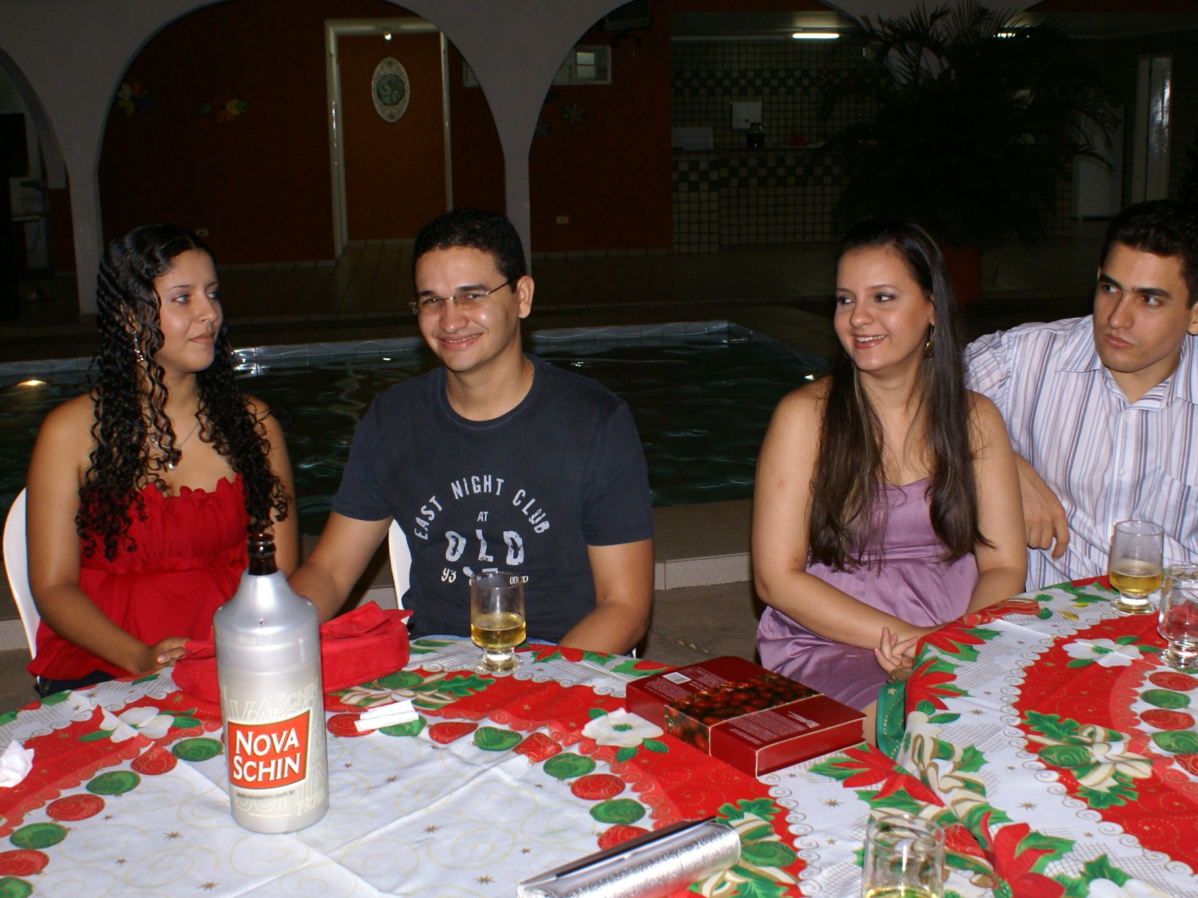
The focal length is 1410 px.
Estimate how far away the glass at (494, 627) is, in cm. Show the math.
Edge pixels: (496, 570), (500, 671)
True size ≈ 12.6 cm
Size in the image = √((500 - 496)² + (671 - 570)²) = 101 px
Depth = focal length × true size / size in the image = 1410 × 12.6 / 101 = 175.9 cm
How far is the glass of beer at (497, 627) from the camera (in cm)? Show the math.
Edge pixels: (496, 570), (499, 671)
True size ≈ 12.6 cm
Size in the image = √((499 - 496)² + (671 - 570)²) = 101 px
Depth = focal length × true size / size in the image = 1410 × 12.6 / 101 = 175.9 cm
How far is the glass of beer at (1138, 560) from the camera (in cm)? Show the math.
Edge pixels: (1138, 519), (1133, 612)
True size ≈ 12.6 cm
Size in the image = √((1138 - 1133)² + (612 - 519)²) = 93 px
Depth = focal length × true size / size in the image = 1410 × 12.6 / 93 = 191.0 cm
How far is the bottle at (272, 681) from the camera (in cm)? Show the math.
Edge pixels: (263, 533), (282, 832)
True size ≈ 29.2 cm
Size in the image = √((282 - 263)² + (832 - 533)²) = 300 px
Depth = focal length × true size / size in the image = 1410 × 29.2 / 300 = 137.2 cm
